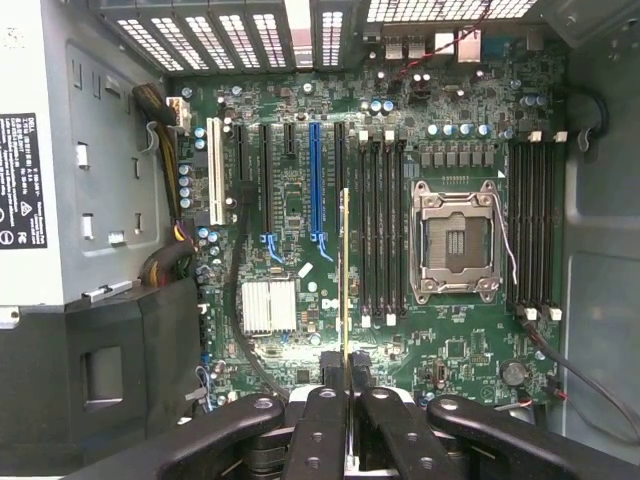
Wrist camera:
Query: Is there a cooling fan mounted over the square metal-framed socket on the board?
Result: No, there isn't
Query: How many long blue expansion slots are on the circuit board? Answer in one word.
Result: One
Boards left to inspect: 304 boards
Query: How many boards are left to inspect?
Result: 304 boards
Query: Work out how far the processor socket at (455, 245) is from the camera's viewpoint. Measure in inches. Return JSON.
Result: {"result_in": 13.0}
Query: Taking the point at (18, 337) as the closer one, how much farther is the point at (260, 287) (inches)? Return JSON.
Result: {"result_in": 5.5}
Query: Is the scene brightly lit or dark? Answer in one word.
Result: Bright
